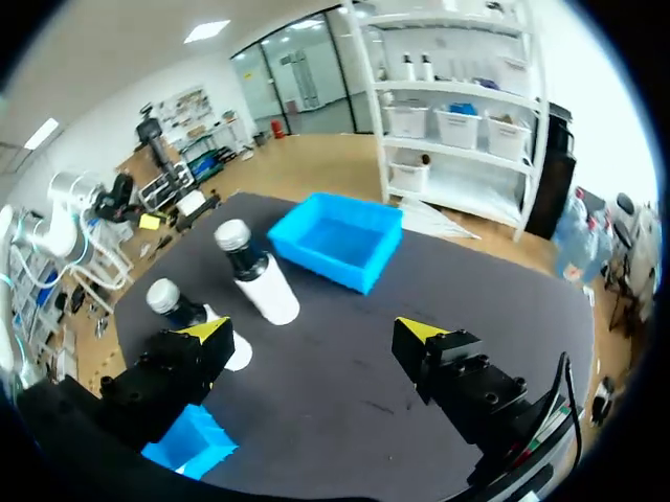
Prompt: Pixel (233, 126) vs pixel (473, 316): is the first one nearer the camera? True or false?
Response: false

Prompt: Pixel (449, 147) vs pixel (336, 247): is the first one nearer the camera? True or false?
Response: false

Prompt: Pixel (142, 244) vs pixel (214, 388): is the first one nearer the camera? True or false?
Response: false

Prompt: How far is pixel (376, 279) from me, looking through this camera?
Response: roughly 38.8 cm

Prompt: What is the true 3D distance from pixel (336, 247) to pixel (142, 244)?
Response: roughly 322.3 cm

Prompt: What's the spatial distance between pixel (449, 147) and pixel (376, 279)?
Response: roughly 117.6 cm

